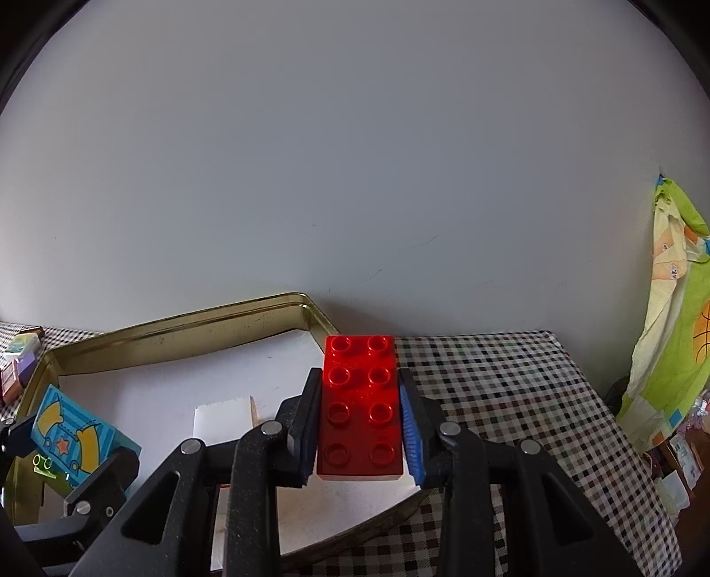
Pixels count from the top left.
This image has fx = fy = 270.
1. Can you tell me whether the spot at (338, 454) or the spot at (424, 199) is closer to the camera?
the spot at (338, 454)
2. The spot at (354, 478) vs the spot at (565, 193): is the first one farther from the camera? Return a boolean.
false
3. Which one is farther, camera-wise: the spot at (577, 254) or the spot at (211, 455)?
the spot at (577, 254)
